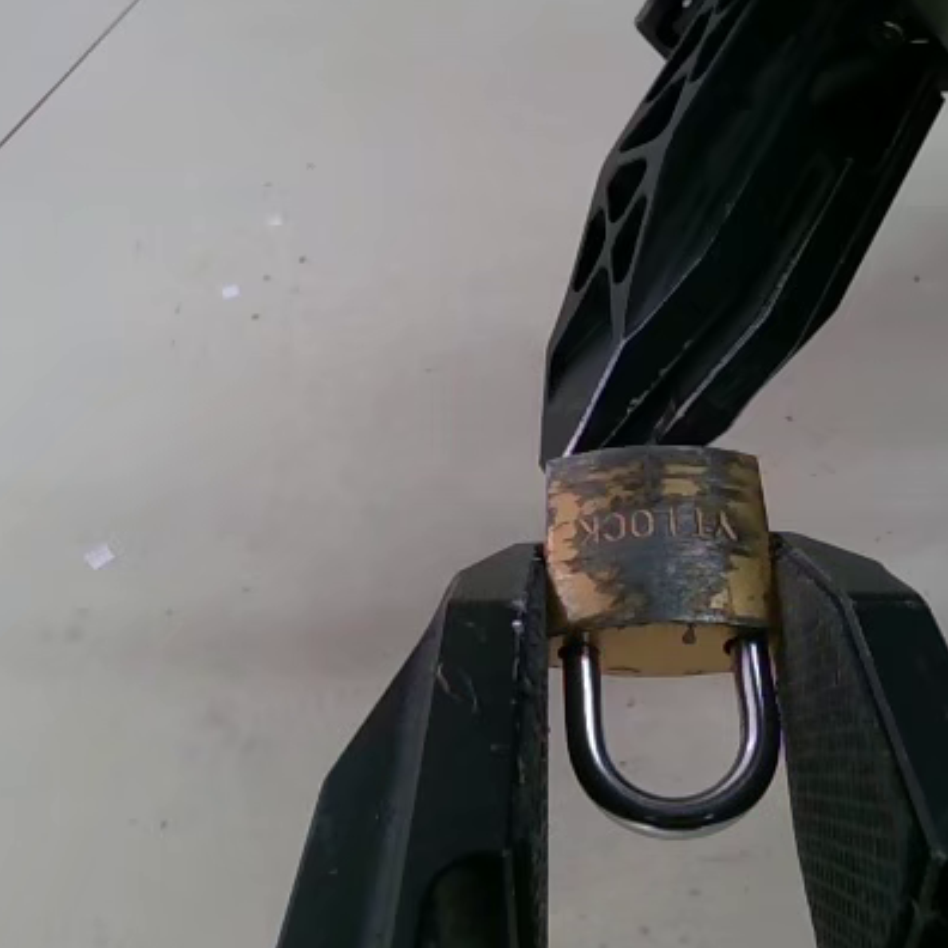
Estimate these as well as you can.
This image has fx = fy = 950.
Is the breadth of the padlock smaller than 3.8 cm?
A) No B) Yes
B) Yes
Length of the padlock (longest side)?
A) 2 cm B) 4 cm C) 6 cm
B) 4 cm
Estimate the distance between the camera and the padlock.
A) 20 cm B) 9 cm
B) 9 cm
